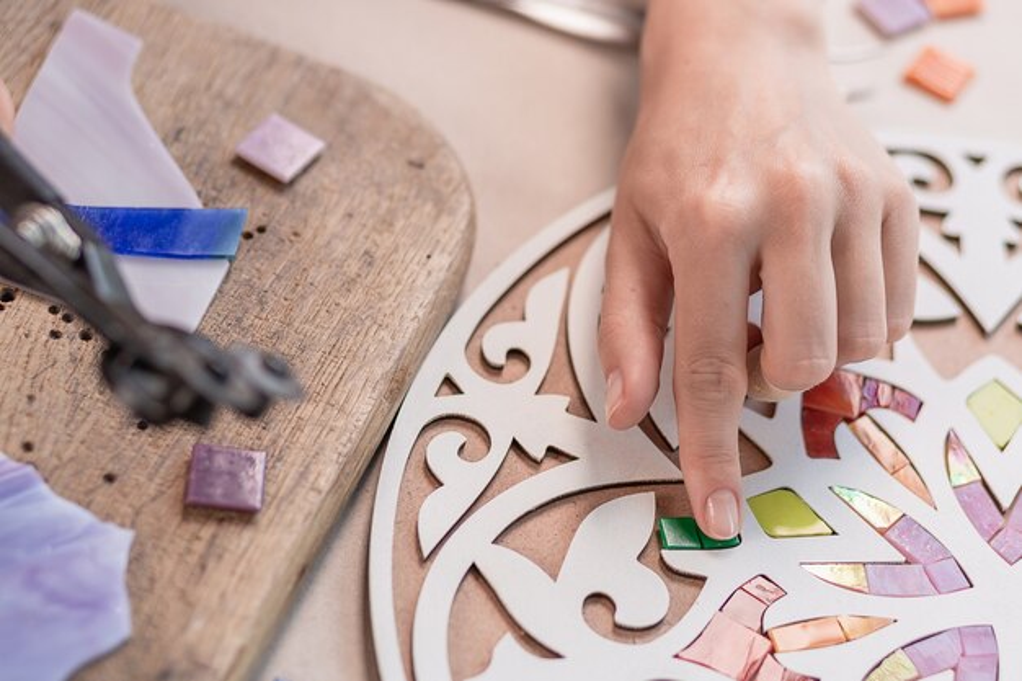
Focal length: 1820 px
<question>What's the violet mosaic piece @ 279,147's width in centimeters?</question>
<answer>1.6 centimeters.</answer>
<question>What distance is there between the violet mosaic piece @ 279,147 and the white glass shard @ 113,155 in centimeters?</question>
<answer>4.3 centimeters.</answer>
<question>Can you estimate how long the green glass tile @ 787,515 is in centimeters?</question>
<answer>2.2 centimeters.</answer>
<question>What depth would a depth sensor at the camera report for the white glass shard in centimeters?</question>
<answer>47.3 centimeters.</answer>
